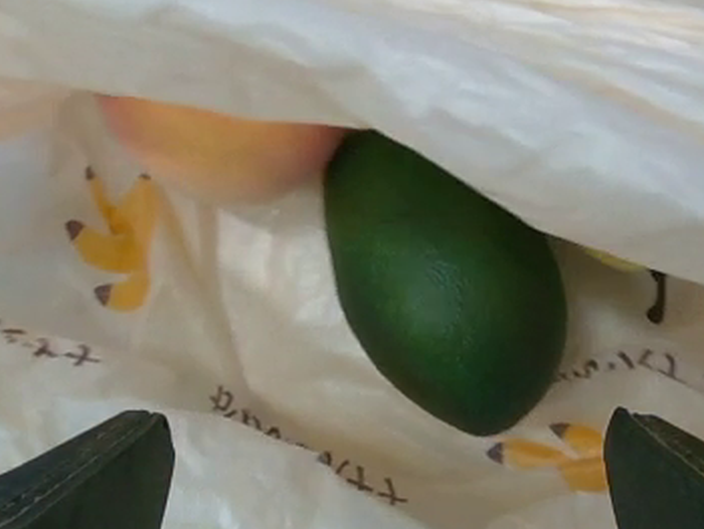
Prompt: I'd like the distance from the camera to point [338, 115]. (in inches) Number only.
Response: 5.8

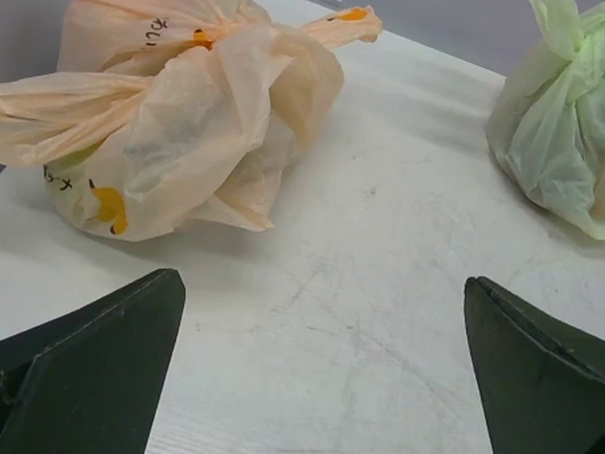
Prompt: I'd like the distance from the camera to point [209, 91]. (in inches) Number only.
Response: 13.0

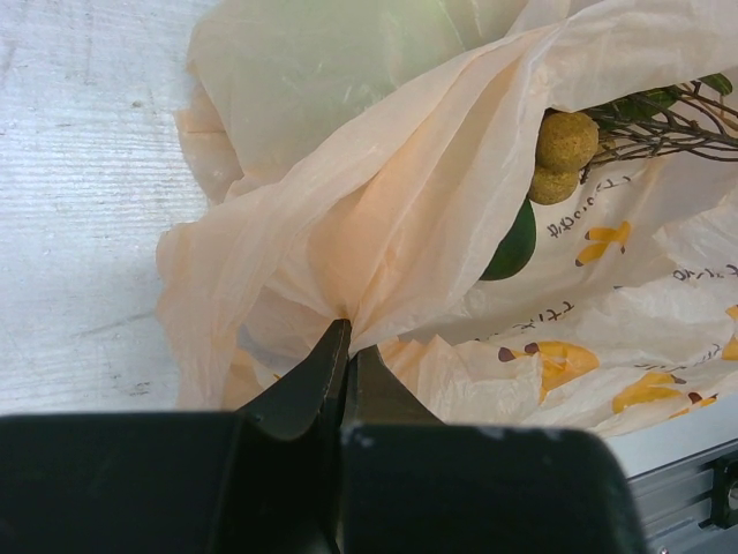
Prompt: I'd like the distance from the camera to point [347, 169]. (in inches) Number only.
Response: 5.9

